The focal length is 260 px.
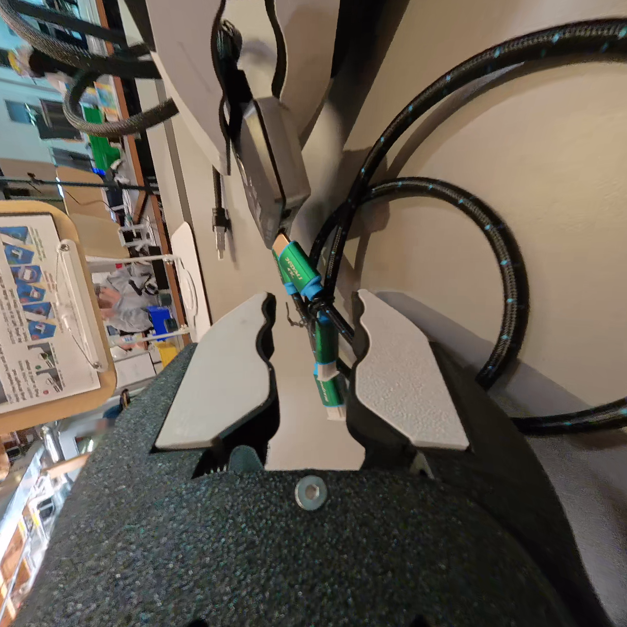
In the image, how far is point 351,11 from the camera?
106mm

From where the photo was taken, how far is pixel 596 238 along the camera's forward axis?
0.264ft

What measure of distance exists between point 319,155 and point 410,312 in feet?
0.371

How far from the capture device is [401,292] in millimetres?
139

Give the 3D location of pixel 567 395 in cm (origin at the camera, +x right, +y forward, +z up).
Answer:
(9.0, 9.4, -2.9)

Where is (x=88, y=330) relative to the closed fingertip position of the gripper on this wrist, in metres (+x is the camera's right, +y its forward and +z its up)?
(-0.355, 0.271, -0.037)

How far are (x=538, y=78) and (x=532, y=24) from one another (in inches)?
0.62

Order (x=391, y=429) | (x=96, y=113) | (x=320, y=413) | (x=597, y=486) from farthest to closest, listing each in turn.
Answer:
(x=96, y=113), (x=320, y=413), (x=597, y=486), (x=391, y=429)

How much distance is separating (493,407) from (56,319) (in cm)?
56.8

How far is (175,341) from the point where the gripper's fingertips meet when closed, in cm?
189.4

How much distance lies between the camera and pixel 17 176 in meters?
4.782

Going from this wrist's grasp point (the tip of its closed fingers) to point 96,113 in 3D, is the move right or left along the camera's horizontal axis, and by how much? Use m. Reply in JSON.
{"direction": "left", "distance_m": 1.342}

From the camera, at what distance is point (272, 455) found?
334 millimetres

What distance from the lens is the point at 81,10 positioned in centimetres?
169.4

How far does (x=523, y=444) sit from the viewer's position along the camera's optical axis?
6.1cm

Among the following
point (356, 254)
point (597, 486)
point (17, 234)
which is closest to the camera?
point (597, 486)

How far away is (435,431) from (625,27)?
0.367ft

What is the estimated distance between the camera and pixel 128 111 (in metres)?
1.444

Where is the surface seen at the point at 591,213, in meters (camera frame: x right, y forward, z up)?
(0.085, 0.080, 0.031)

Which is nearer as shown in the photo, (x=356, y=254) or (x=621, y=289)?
(x=621, y=289)

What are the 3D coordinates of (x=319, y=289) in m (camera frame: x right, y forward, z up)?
(0.003, 0.143, 0.013)

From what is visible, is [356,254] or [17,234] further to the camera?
[17,234]

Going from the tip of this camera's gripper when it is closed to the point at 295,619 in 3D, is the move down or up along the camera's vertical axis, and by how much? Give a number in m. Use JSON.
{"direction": "down", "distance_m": 0.052}

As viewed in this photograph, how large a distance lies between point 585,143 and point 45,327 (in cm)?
60.1

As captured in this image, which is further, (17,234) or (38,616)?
(17,234)

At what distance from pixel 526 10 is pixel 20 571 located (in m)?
7.385

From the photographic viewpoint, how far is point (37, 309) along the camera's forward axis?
0.403m
